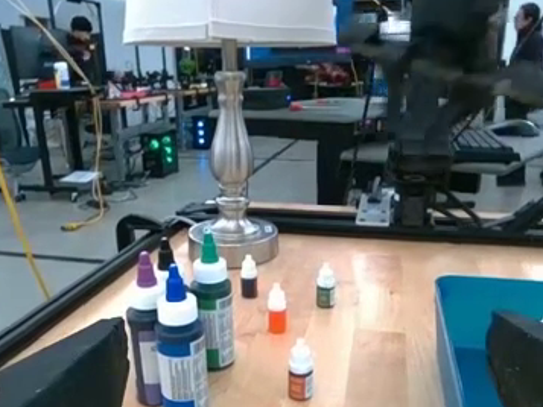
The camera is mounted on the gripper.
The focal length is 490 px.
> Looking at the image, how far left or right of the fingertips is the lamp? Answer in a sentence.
It comes to 66 millimeters to the left.
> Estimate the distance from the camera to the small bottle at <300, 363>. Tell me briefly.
383 millimeters from the camera.
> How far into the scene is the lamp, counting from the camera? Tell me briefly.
470 millimeters.
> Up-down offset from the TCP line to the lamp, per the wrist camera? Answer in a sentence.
You need 107 millimeters up.
